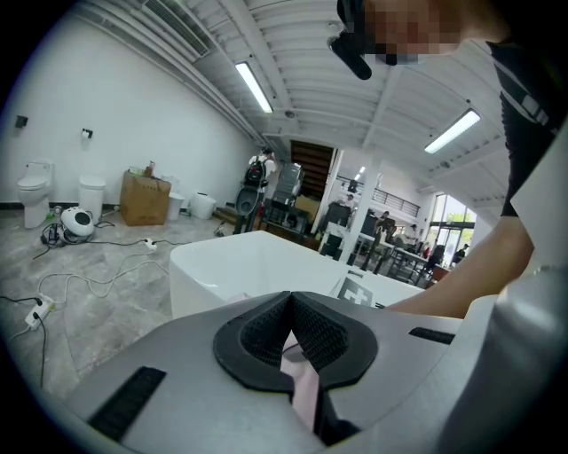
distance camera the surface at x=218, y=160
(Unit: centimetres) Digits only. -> 303.4
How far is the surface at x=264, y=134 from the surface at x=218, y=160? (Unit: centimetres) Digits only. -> 146.0
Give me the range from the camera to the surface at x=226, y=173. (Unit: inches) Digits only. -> 136.5
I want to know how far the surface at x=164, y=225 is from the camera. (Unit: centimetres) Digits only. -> 162.6
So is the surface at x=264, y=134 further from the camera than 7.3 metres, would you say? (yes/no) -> No
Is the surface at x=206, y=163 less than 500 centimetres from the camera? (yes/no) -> Yes
